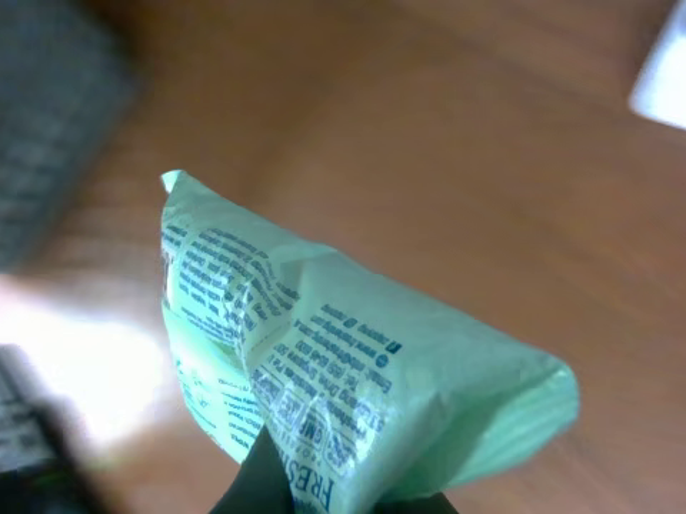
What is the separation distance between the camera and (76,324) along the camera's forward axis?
0.516 m

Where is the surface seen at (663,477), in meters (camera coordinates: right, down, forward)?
(0.216, 0.149, 0.315)

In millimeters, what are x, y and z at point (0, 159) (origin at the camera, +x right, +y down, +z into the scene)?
(-373, -107, 492)

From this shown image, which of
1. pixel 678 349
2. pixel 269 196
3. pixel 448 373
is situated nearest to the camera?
pixel 448 373

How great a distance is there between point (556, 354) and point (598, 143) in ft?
0.565

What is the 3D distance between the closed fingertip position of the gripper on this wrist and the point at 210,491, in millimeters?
391

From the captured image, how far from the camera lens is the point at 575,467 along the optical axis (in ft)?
1.092

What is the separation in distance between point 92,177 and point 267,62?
258 millimetres

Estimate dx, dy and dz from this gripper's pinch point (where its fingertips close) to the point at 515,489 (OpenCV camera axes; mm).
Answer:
(129, 136, 247)

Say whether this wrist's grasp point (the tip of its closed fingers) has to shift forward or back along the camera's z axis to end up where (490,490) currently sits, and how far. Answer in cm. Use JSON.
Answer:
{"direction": "forward", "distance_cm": 25.3}

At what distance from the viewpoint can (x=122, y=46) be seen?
1.931 ft

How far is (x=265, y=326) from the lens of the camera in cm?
8.7

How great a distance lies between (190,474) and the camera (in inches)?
16.96

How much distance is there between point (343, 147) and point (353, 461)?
1.343ft

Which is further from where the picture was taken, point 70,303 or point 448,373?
point 70,303

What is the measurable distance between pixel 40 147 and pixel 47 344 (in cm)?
22.8

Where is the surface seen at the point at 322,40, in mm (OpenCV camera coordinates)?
(-22, -228, 485)

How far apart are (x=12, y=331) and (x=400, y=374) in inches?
25.05

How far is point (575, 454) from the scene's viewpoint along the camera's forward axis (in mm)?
335

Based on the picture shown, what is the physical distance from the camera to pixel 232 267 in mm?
101

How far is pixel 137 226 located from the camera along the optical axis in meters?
0.516

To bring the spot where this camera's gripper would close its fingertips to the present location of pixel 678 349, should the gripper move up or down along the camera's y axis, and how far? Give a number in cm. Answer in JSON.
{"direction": "down", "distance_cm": 3.0}

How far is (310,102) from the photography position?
0.474 metres

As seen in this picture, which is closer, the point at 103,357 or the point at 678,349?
the point at 678,349

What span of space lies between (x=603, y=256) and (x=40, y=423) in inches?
22.82

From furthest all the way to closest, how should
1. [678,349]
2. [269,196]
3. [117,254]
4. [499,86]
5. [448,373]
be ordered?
[117,254] > [269,196] > [499,86] > [678,349] > [448,373]

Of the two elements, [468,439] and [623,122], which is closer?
[468,439]
